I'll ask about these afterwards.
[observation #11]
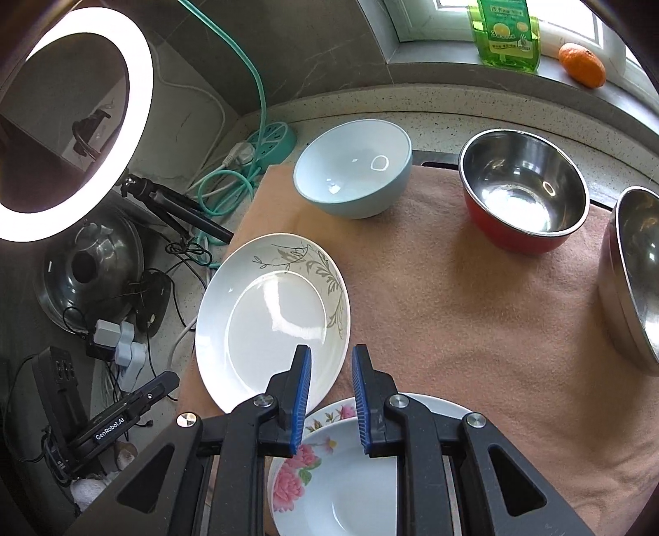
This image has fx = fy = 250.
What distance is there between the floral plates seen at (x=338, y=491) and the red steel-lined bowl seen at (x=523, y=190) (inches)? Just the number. 11.7
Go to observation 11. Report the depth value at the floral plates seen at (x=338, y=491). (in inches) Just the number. 6.2
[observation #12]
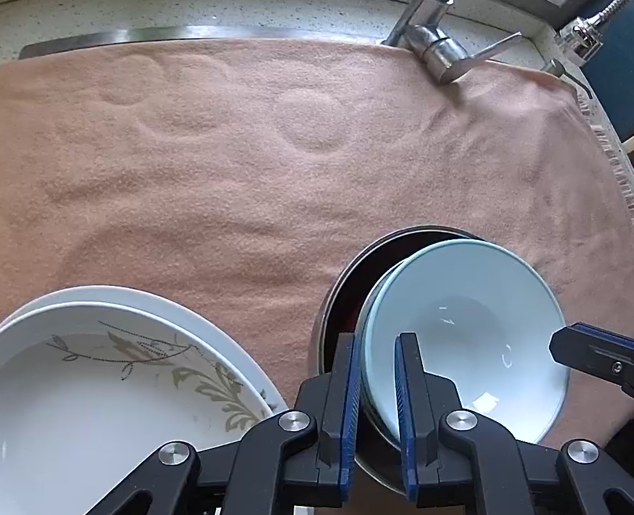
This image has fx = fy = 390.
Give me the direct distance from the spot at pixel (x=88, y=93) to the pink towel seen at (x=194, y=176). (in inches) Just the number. 4.6
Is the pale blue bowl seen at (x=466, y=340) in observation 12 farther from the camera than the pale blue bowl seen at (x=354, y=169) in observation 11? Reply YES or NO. NO.
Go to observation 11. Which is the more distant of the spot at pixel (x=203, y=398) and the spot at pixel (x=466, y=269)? spot at pixel (x=203, y=398)
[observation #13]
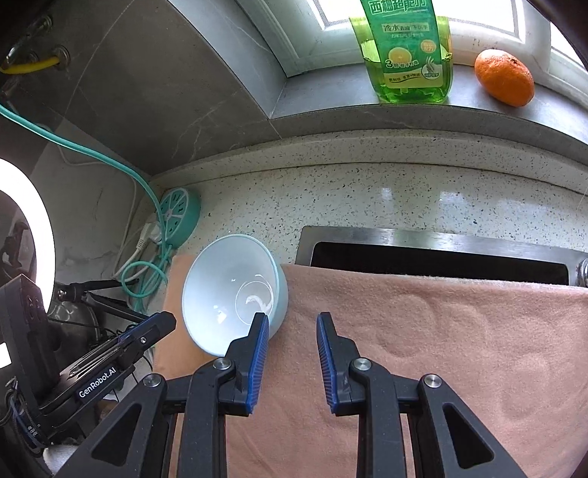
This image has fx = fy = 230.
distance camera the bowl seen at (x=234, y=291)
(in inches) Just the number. 8.8
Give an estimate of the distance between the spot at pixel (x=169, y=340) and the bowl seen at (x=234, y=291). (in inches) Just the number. 5.7
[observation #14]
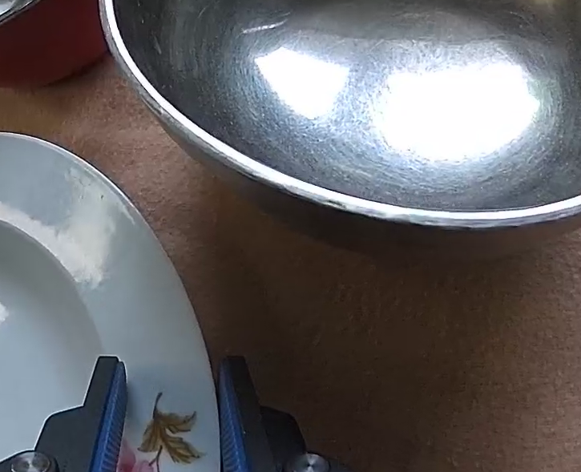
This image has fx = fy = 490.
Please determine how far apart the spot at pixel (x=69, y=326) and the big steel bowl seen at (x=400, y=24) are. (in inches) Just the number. 5.1
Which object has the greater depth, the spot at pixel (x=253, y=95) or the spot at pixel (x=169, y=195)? spot at pixel (x=169, y=195)
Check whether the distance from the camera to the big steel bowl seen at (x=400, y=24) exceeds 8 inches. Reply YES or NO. NO.
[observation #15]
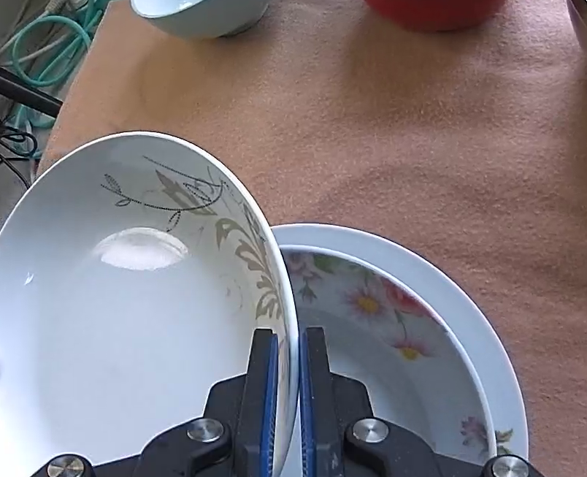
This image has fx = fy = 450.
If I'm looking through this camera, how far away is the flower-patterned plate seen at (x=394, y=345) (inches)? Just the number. 6.5
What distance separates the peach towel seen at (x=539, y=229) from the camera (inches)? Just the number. 7.0
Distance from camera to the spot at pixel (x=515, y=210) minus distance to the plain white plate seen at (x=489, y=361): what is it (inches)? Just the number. 1.3
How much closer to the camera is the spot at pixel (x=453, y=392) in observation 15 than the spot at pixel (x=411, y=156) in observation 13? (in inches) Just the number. 4.2
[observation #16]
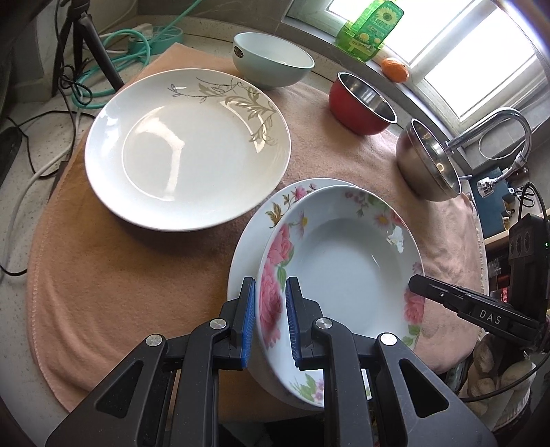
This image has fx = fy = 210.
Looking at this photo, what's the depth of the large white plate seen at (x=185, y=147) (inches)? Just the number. 6.6
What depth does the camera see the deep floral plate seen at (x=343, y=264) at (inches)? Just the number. 6.8
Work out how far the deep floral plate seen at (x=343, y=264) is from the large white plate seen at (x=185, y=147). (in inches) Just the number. 6.8
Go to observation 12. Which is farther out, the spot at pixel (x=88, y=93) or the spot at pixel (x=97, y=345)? spot at pixel (x=88, y=93)
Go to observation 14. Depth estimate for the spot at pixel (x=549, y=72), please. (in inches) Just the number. 4.4
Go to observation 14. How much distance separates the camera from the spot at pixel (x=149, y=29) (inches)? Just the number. 4.1
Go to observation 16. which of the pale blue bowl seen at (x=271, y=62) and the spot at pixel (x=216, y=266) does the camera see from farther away pale blue bowl seen at (x=271, y=62)
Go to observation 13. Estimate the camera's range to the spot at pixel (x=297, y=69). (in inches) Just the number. 11.3
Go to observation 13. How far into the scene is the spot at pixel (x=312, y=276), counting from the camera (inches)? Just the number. 8.8
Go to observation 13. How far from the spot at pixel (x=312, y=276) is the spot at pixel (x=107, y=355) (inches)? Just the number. 7.4
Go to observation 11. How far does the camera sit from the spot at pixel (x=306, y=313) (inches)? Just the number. 9.0
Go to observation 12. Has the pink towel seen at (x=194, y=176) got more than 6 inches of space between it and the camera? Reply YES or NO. YES.
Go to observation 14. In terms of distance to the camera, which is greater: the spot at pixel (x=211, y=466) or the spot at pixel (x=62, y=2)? spot at pixel (x=62, y=2)
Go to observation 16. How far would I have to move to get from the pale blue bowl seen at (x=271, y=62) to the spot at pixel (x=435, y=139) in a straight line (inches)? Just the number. 12.5
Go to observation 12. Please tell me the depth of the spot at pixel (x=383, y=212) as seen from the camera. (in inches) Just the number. 10.9
